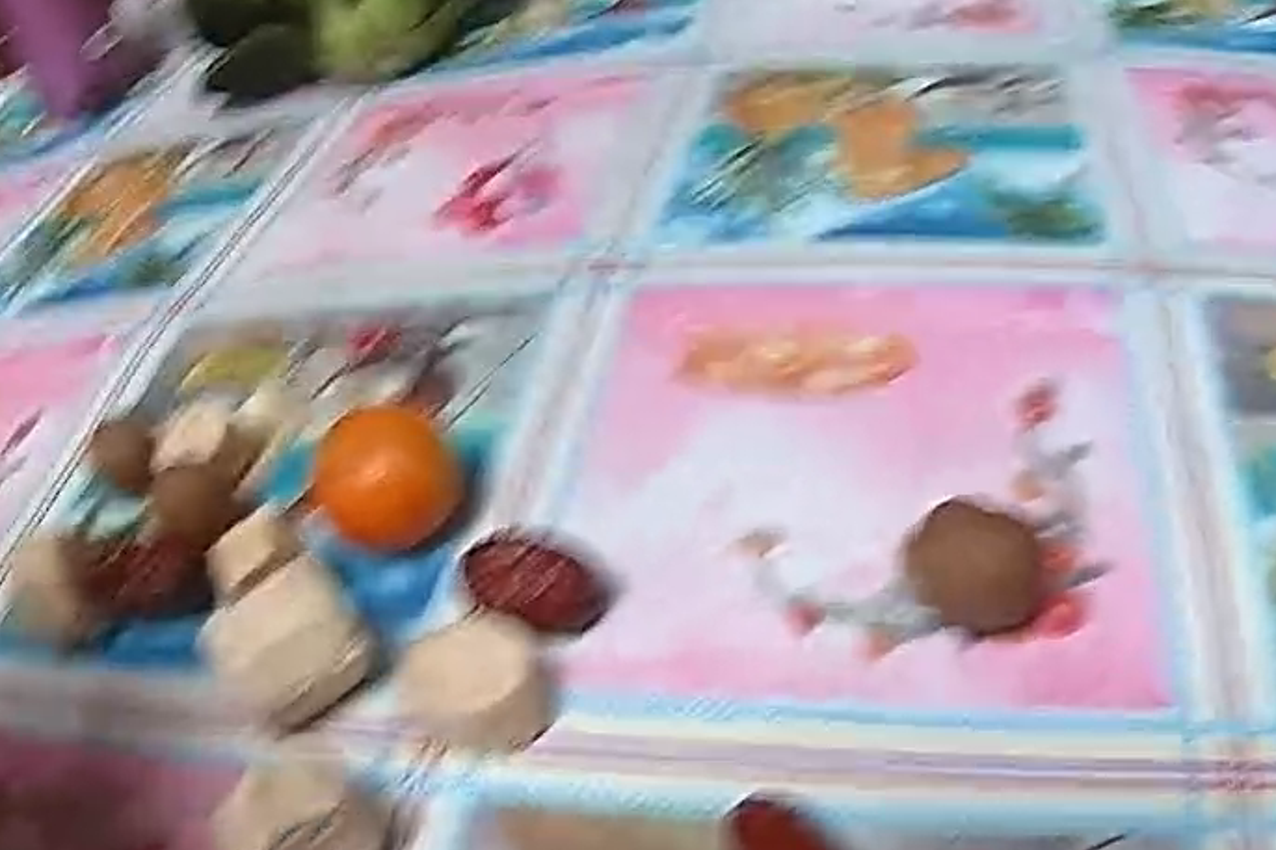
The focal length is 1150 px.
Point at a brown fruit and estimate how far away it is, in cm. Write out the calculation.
Location: (970, 564)
Edge pixels: (927, 515), (1031, 619)
Size in the image = sqrt((1031 - 927)^2 + (619 - 515)^2) = 147 px
Real size ≈ 2.6 cm
Distance = focal length * real size / size in the image = 1150 * 2.6 / 147 = 20.3 cm
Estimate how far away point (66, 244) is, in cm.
38.6
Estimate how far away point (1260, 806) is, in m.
0.175
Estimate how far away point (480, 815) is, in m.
0.196
